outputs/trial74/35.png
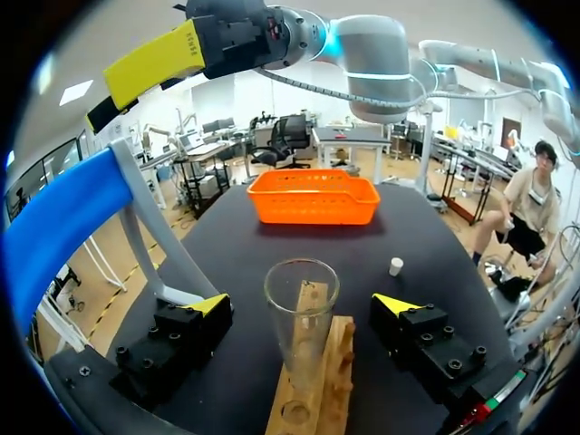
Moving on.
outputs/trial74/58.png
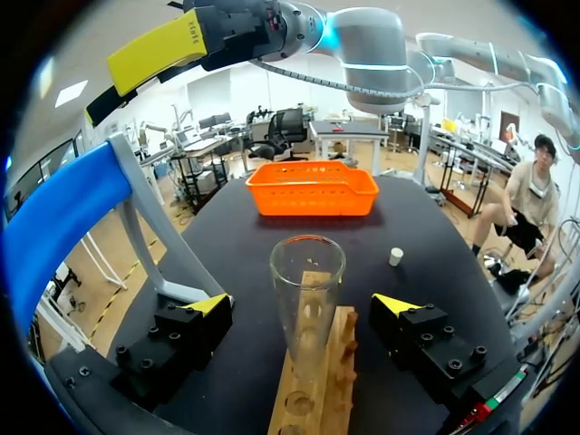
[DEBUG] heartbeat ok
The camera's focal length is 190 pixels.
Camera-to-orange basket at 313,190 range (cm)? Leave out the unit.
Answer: 39
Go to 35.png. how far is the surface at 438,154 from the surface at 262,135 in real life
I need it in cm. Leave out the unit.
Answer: 424
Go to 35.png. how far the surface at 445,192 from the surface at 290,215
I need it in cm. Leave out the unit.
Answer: 295
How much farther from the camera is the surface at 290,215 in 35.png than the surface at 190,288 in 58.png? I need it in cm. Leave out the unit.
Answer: 16
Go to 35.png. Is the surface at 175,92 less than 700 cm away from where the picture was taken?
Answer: yes
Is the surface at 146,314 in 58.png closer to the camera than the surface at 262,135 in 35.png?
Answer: yes
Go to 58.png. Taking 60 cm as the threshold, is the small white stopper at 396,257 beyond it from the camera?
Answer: no
